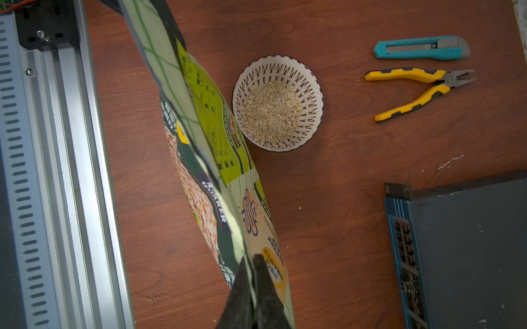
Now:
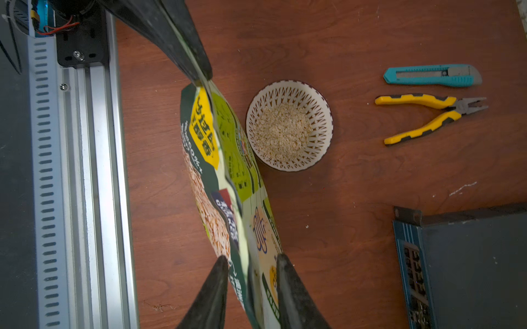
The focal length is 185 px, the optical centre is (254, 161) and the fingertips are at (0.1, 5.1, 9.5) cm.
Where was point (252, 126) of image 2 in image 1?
[239, 107]
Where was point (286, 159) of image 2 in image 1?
[276, 140]
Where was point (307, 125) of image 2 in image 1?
[297, 103]
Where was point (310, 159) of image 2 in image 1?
[300, 138]
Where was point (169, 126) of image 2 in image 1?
[151, 112]
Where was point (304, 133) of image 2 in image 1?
[294, 112]
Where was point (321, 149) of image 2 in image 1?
[312, 127]
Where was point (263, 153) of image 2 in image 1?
[252, 135]
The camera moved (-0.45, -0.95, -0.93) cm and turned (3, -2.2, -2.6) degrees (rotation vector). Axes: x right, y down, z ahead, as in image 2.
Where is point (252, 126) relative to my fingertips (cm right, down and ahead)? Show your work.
In image 1: (239, 107)
Lens distortion: small
Without the rotation = (239, 107) rotated by (-3, 2.2, 2.6) degrees = (248, 117)
Parallax in y = 117 - 126 = -9 px, too small to triangulate
Depth ~ 25.9 cm
Right of the camera ~ -0.2 cm
Down from the camera ~ -4.6 cm
Offset = (right, down, depth) - fingertips = (-0.2, -4.6, 25.9) - (0.1, 5.1, 9.5) = (-0.3, -9.7, 16.4) cm
If I closed now, would that point be between the fingertips? no
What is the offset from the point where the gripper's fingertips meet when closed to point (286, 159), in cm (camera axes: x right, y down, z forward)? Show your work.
In image 1: (276, 140)
Lens distortion: small
Without the rotation = (276, 140) rotated by (-3, 2.2, 2.6) degrees = (284, 151)
Parallax in y = 151 - 159 = -8 px, too small to triangulate
Depth ~ 26.6 cm
Right of the camera = (x - centre x) * depth / focal length = (286 - 254) * 26.6 / 185 = 4.6 cm
Down from the camera = (y - centre y) * depth / focal length = (159 - 161) * 26.6 / 185 = -0.3 cm
Offset = (right, down, depth) - fingertips = (4.6, -0.3, 26.6) - (0.1, 5.1, 9.5) = (4.5, -5.4, 17.1) cm
If I closed now, would that point be between the fingertips? no
